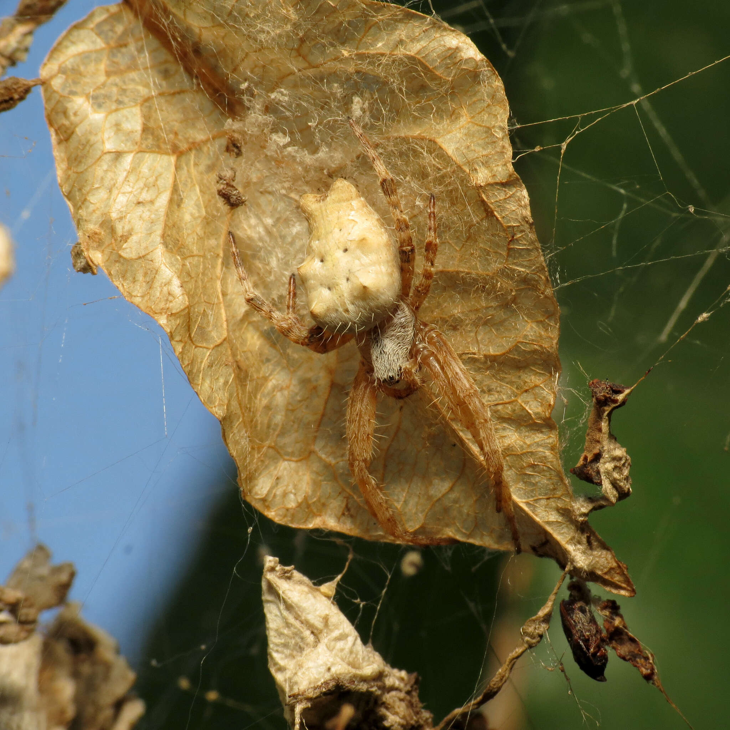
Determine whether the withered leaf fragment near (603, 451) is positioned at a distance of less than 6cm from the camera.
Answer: Yes.
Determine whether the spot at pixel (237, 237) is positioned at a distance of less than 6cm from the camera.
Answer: Yes.
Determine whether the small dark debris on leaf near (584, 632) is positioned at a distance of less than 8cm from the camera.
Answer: Yes.
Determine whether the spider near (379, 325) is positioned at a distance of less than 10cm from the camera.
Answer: Yes.
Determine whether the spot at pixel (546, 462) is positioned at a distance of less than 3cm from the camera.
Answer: No.
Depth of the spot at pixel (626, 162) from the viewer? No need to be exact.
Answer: From the viewpoint of this photo, the spot at pixel (626, 162) is 2in away.
